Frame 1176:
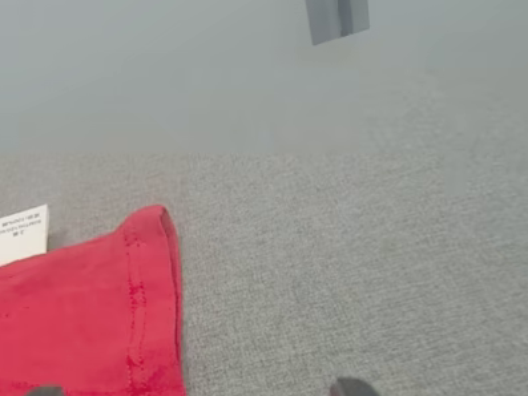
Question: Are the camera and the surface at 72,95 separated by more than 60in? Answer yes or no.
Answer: No

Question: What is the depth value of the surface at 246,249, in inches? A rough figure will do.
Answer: Approximately 10in

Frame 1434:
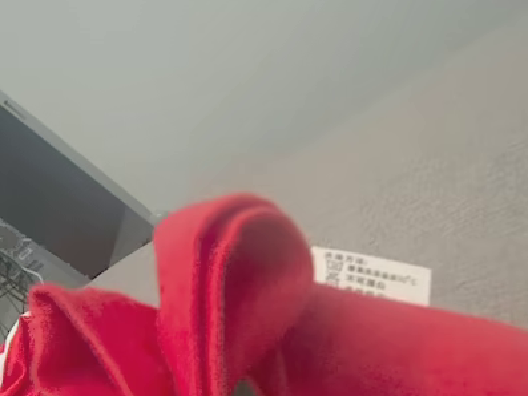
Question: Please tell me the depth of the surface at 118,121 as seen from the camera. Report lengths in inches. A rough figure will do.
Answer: Approximately 36in

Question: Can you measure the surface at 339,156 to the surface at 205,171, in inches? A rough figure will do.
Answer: Approximately 22in

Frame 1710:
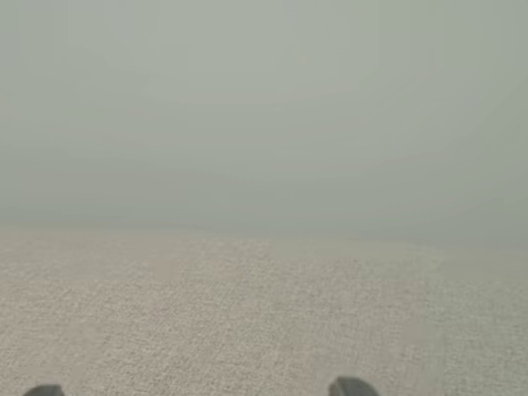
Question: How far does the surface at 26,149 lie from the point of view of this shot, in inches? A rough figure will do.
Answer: Approximately 35in

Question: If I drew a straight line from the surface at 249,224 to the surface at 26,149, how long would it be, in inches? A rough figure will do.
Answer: Approximately 13in

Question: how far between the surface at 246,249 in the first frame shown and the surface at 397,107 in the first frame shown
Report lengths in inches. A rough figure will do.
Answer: Approximately 5in

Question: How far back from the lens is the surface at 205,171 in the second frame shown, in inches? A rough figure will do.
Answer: Approximately 38in

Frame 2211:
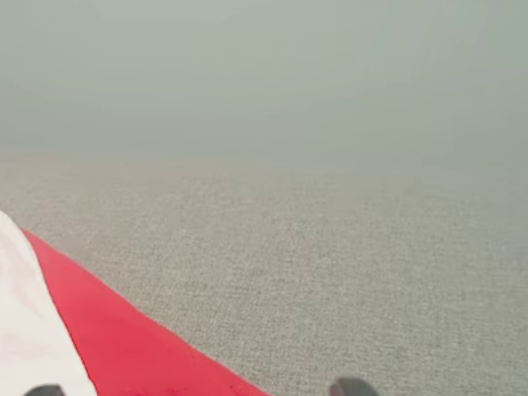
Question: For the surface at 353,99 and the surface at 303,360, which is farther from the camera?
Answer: The surface at 353,99

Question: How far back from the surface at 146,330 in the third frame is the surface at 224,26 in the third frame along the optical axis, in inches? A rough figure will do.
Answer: Approximately 16in

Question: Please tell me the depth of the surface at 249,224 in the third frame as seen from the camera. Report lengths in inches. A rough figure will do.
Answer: Approximately 33in

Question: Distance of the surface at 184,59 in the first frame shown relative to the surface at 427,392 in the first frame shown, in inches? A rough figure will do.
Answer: Approximately 25in

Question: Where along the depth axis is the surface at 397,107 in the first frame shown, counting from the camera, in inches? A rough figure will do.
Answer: Approximately 14in

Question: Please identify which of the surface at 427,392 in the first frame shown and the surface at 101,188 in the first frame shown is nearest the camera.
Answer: The surface at 427,392 in the first frame shown

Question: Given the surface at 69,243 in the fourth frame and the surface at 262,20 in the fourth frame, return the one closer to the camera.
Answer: The surface at 69,243 in the fourth frame

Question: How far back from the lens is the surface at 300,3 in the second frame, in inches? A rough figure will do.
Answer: Approximately 30in

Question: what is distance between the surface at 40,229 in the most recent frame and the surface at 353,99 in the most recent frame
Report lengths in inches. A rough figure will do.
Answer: Approximately 20in

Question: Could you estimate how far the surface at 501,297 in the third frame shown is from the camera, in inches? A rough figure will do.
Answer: Approximately 15in

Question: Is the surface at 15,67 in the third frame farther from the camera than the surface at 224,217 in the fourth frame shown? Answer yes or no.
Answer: Yes

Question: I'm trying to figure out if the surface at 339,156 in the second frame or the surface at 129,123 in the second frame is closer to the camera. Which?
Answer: The surface at 339,156 in the second frame

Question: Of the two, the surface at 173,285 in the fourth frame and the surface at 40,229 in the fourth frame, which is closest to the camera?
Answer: The surface at 173,285 in the fourth frame

